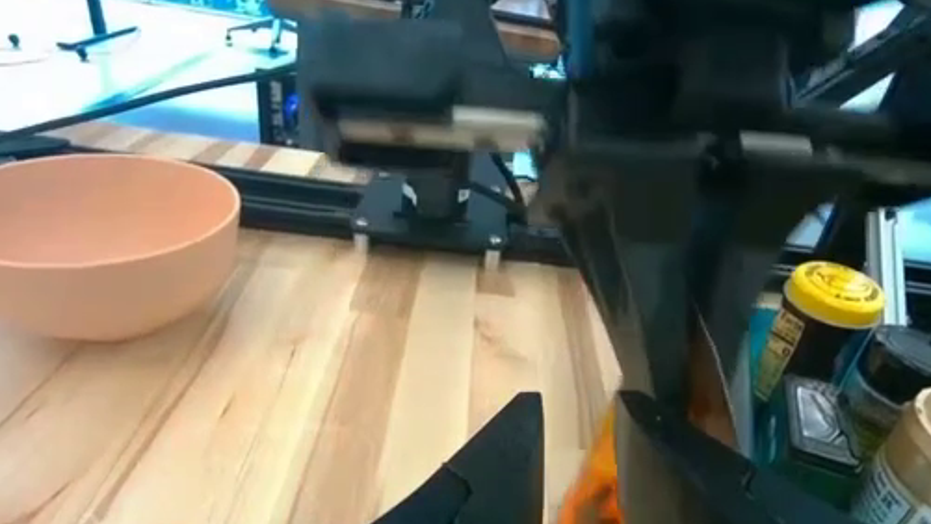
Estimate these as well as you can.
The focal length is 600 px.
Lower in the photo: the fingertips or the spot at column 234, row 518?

the spot at column 234, row 518

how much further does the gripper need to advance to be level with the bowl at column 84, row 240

approximately 280 millimeters

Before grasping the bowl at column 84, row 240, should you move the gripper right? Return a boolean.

false

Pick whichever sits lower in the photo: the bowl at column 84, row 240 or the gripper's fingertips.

the gripper's fingertips

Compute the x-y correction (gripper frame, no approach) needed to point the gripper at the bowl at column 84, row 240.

left 300 millimeters, then down 31 millimeters

